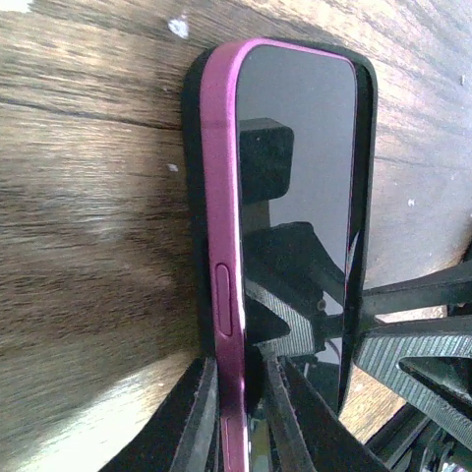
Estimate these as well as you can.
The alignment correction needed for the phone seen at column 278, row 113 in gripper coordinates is 0.009 metres to the right and 0.060 metres up.
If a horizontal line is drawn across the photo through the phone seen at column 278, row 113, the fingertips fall below it.
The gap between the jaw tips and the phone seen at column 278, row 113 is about 0.066 metres.
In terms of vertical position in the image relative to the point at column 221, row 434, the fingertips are further up.
